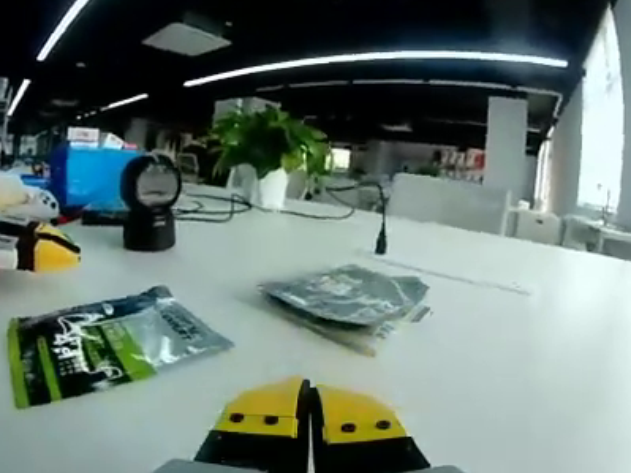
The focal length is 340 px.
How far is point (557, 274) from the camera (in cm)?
50.0
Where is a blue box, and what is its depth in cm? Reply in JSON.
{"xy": [89, 174], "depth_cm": 62.3}
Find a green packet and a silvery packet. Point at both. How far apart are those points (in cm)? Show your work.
Green packet: pixel (106, 342), depth ≈ 18.4 cm
Silvery packet: pixel (347, 298), depth ≈ 32.2 cm
Difference in the image plane ≈ 17.2 cm
Depth difference = 32.2 - 18.4 = 13.8 cm
Total distance = sqrt(difference in the image plane^2 + depth difference^2) = sqrt(17.2^2 + 13.8^2) = 22.1 cm
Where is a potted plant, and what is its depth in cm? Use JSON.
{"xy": [269, 157], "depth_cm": 93.5}
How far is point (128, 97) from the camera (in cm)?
509.7
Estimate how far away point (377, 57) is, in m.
3.888
